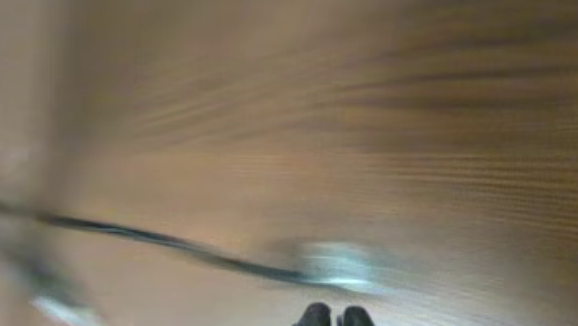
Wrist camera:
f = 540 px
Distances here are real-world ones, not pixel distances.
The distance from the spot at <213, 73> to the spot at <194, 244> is 0.122 m.
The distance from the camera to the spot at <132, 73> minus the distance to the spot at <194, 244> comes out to 0.186 m.
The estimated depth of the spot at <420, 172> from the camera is 0.211 m.
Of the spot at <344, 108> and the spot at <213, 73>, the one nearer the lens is the spot at <344, 108>.
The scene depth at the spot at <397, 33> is 0.232 m.
